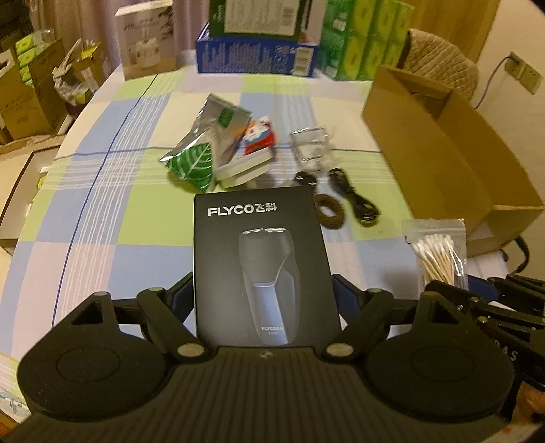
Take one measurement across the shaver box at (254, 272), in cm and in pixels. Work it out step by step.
Physical span ~ 7.6 cm
Edge pixels: (193, 277), (329, 268)
Apparent span = sqrt((329 - 193)**2 + (277 - 268)**2) = 136 px
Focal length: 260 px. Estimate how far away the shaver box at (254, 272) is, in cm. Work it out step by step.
Depth = focal length * physical span / apparent span = 260 * 7.6 / 136 = 14.5 cm
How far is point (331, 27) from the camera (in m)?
0.483
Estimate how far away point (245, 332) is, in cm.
12.1
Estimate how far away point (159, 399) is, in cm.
4.1
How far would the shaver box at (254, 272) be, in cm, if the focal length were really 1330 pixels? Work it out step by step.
Depth = focal length * physical span / apparent span = 1330 * 7.6 / 136 = 74.3 cm
